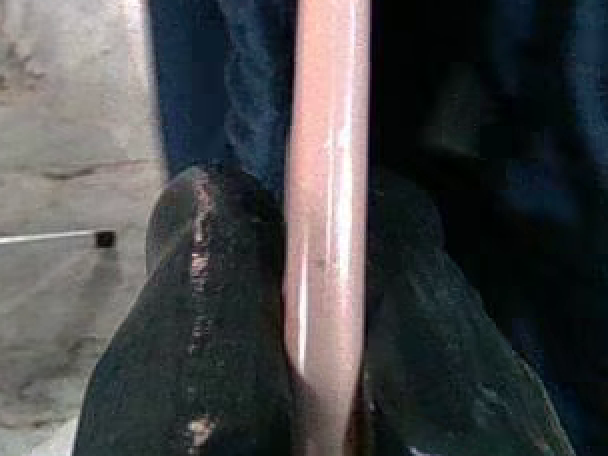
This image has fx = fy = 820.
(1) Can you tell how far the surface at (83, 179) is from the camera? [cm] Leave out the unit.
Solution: 114.2
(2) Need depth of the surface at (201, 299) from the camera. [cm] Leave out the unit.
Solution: 6.8
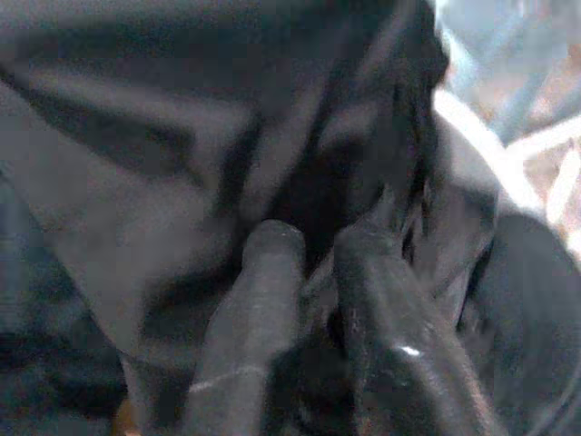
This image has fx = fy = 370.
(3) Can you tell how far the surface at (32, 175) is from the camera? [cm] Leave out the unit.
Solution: 9.7
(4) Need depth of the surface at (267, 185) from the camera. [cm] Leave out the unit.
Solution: 13.1
